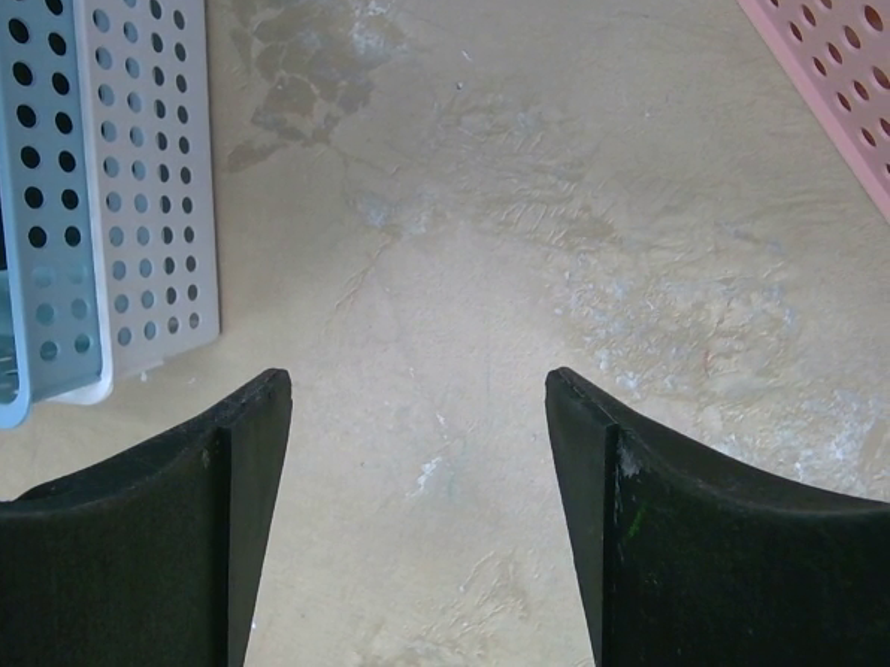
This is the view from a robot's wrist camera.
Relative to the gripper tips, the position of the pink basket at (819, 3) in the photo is higher.
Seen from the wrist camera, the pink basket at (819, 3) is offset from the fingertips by 13.1 cm right.
